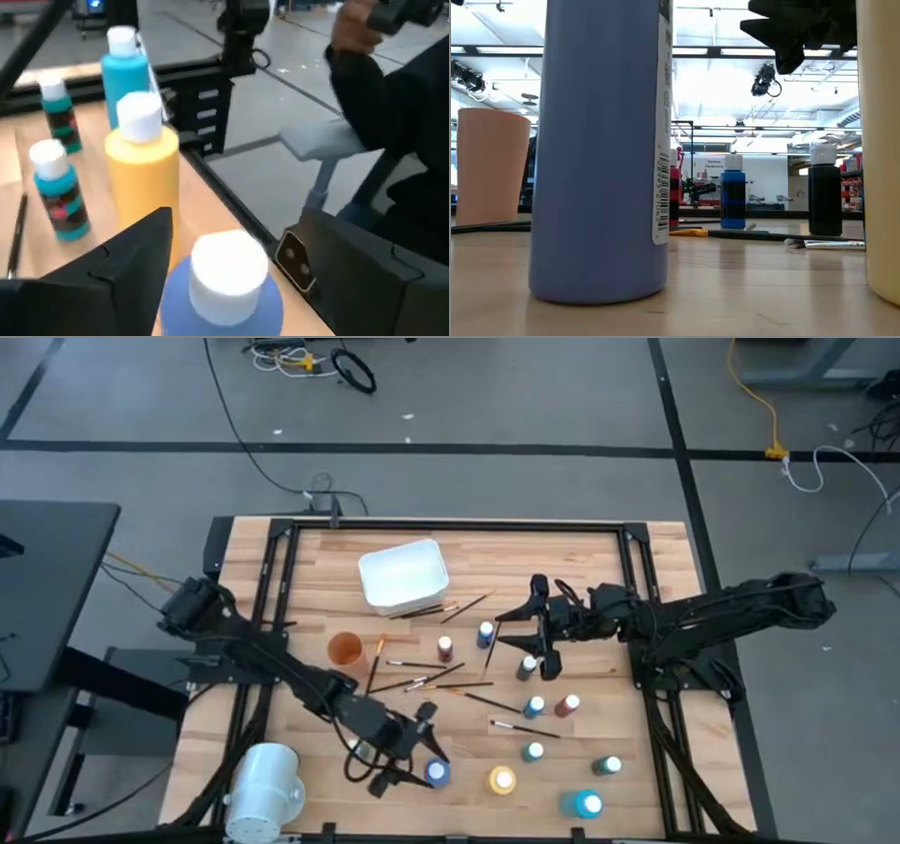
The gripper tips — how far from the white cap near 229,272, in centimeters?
1.7 centimetres
